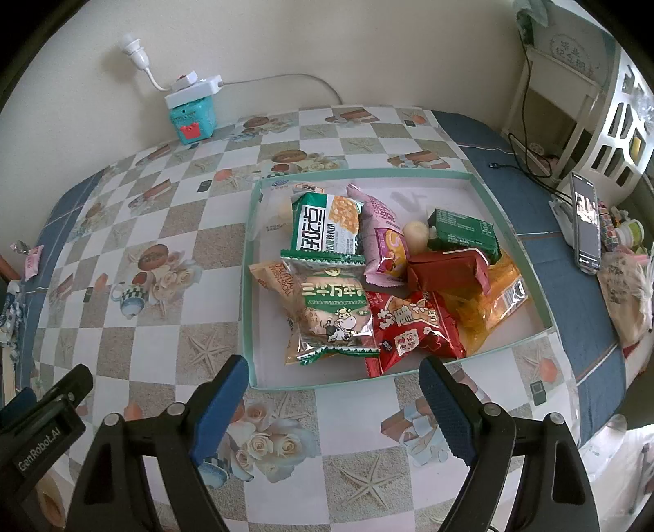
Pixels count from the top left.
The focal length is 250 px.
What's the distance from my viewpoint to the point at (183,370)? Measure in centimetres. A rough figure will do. roughly 19 centimetres
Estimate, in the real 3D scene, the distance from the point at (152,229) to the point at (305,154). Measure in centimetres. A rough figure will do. roughly 25 centimetres
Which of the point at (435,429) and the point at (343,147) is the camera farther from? the point at (343,147)
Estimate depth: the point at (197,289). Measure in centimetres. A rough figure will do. roughly 23 centimetres
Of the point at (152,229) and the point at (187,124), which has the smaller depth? the point at (152,229)
